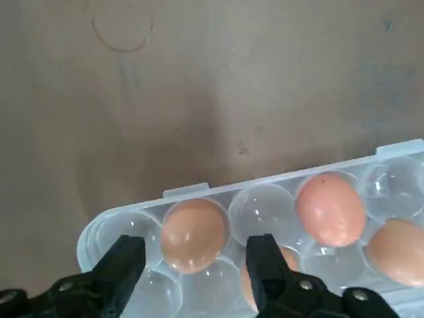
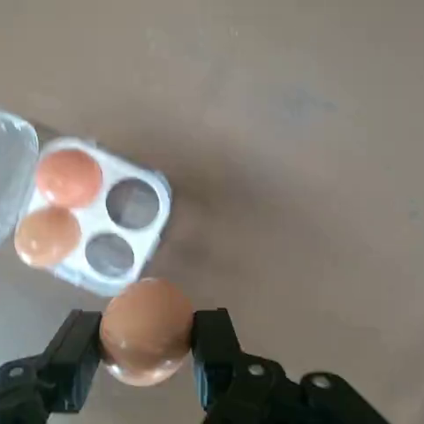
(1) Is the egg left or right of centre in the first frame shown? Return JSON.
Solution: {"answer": "right"}
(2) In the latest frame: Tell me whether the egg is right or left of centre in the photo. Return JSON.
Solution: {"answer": "left"}
